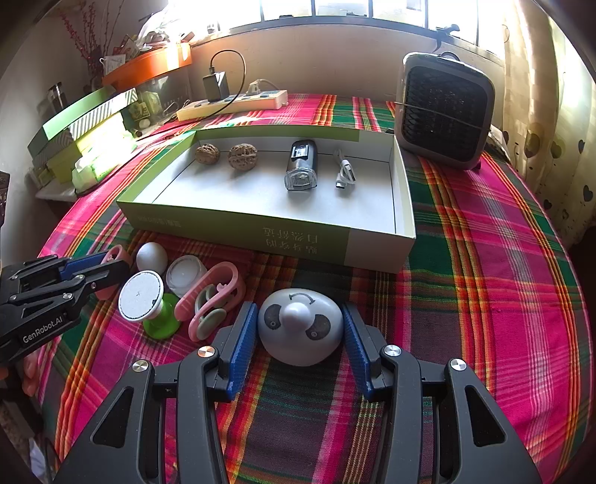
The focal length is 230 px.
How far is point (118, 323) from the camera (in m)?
0.127
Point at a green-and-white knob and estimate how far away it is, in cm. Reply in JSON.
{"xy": [145, 302], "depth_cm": 10.3}
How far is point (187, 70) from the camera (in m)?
0.472
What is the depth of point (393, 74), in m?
0.398
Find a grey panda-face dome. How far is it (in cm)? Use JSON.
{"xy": [300, 327], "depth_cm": 10.2}
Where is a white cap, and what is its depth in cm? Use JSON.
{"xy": [185, 274], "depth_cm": 13.1}
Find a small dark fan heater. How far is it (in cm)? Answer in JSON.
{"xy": [445, 111], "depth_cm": 17.4}
